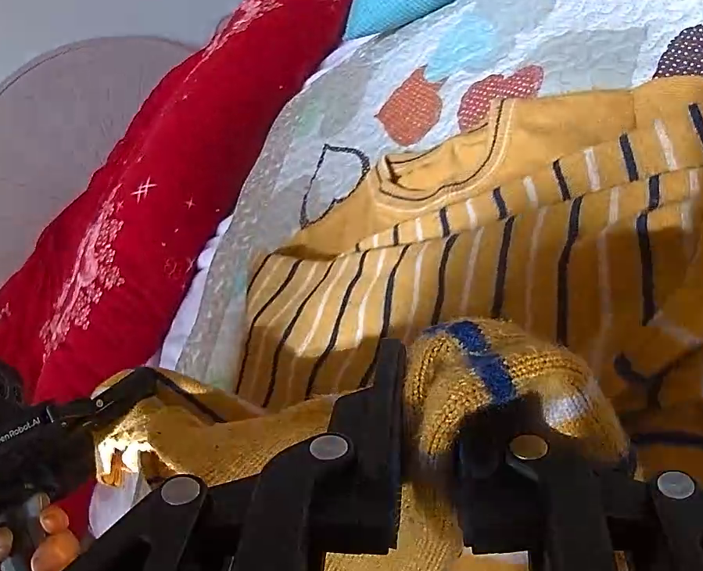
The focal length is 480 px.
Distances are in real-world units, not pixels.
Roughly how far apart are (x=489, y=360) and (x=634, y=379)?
3.85 inches

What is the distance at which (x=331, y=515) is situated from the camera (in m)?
0.07

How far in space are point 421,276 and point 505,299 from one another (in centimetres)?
6.6

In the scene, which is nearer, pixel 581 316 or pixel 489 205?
pixel 581 316

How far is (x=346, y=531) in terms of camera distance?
7.2cm

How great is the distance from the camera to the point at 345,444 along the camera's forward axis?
0.09 m

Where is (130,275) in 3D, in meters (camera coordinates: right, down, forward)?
(-0.317, -0.006, 0.638)

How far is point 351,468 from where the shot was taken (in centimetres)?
8.2

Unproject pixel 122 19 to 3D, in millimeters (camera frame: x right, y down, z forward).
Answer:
(-965, -1016, 1561)

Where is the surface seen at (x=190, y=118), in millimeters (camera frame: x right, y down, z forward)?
(-260, -253, 697)

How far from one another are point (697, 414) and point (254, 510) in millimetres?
152

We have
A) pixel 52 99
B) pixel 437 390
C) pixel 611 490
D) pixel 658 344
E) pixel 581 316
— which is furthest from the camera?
pixel 52 99

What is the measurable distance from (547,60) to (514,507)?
354 millimetres

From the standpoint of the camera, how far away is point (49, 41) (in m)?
1.34

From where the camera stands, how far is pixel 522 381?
0.299 feet

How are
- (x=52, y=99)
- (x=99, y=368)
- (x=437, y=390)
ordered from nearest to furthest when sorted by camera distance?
(x=437, y=390)
(x=99, y=368)
(x=52, y=99)

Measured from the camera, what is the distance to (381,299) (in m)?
0.30

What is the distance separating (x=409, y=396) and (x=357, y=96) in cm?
51.4

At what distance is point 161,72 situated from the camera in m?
1.65

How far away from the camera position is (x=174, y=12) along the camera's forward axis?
5.724ft

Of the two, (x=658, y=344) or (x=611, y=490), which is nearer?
(x=611, y=490)

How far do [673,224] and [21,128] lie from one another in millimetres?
1697

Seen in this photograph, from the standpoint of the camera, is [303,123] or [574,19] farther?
[303,123]
